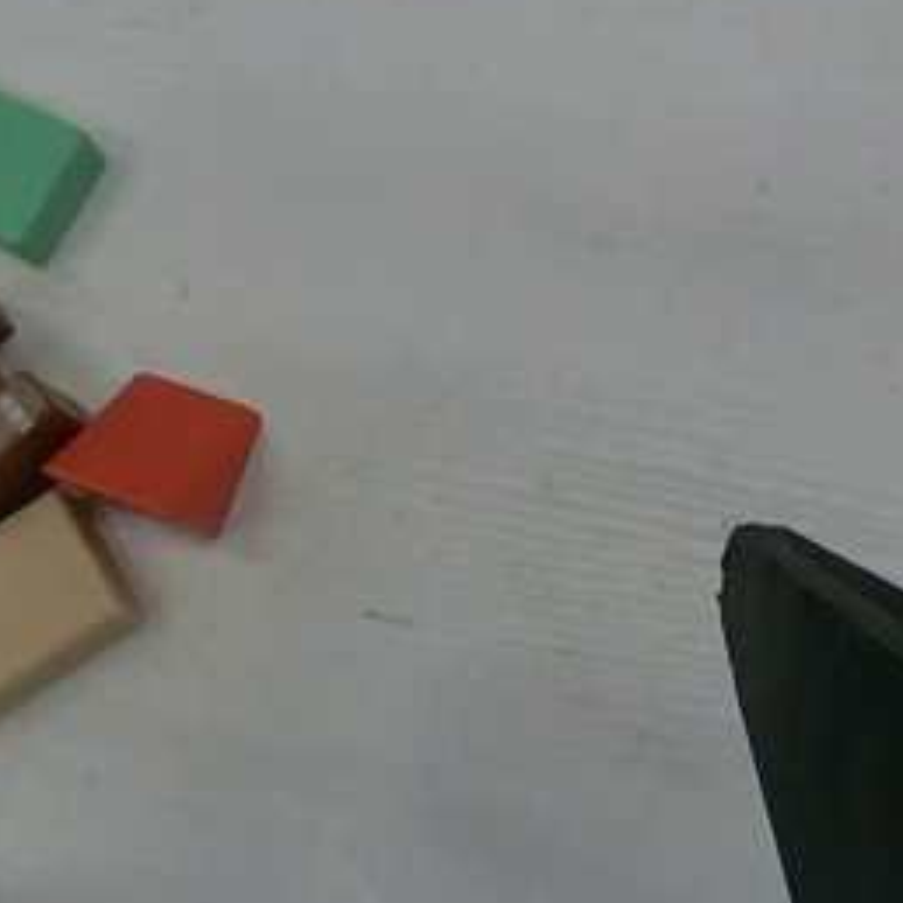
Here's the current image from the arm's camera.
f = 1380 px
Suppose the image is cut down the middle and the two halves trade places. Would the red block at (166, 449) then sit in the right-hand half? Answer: yes
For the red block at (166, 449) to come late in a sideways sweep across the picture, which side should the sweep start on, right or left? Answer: right
